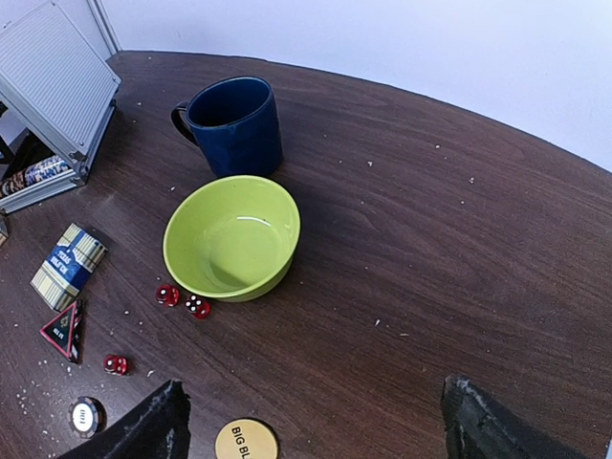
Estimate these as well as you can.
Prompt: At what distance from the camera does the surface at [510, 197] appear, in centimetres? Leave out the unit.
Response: 29.9

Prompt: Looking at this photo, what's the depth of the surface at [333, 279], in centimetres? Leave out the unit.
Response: 27.1

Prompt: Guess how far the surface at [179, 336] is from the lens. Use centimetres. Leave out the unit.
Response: 25.4

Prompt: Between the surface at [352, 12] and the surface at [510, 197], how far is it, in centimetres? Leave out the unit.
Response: 30.8

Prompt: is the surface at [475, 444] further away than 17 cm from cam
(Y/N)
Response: N

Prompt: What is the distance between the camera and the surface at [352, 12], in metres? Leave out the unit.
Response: 0.369

